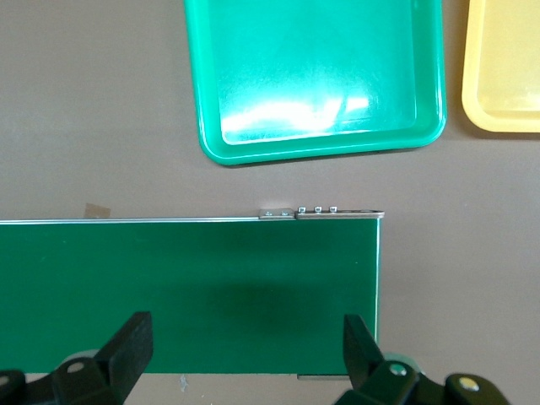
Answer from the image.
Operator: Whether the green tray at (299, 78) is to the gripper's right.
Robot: yep
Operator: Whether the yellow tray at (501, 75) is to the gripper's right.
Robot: yep
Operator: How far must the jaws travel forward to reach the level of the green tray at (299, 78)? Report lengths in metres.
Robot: around 0.207 m
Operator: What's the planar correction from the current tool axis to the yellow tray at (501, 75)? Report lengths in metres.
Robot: 0.254 m right; 0.173 m up
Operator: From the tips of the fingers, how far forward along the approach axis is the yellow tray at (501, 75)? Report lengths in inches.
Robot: around 7.7 in
